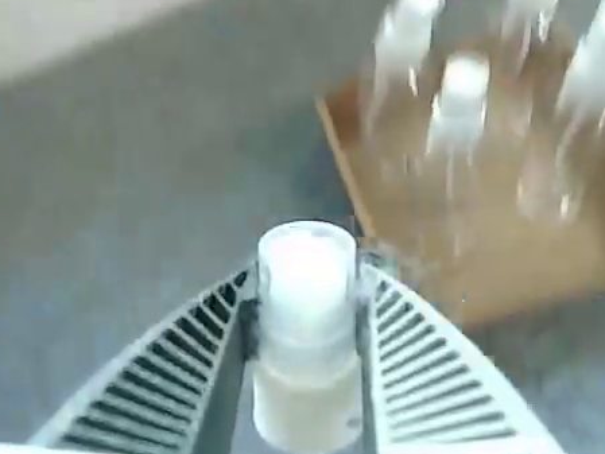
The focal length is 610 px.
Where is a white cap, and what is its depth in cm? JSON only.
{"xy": [461, 100], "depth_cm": 24.3}
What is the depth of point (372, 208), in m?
0.377
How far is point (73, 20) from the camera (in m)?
0.462
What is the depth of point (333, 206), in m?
0.383
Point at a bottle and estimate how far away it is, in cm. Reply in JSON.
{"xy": [392, 100], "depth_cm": 30.6}
